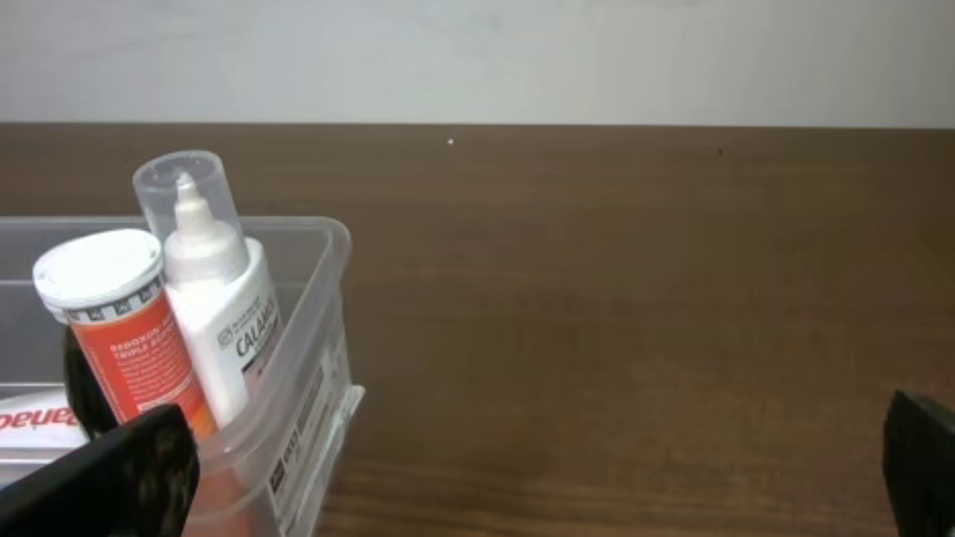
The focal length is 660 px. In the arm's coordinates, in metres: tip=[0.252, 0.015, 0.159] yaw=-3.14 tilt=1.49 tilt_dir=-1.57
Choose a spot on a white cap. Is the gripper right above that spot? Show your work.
White cap: pixel (207, 258)
Going straight down, the gripper lands: below the picture
Offset right in the picture ~ -0.106 m
Offset up in the picture ~ 0.119 m
Picture right, in the arm's axes = (cos(yaw), sin(yaw)) = (cos(-3.14), sin(-3.14)) = (-1.000, -0.002)
Picture up, in the arm's axes = (-sin(yaw), cos(yaw)) = (0.002, -1.000)
Move = offset right * picture right + offset up * picture up = -0.106 * (-1.000, -0.002) + 0.119 * (0.002, -1.000) = (0.106, -0.119) m
New position = tip + move = (0.252, 0.015) + (0.106, -0.119) = (0.358, -0.104) m
Length of the move = sqrt(0.106**2 + (-0.119)**2) = 0.159 m
Lined up (within 0.02 m)? 0.159 >= 0.02, so no
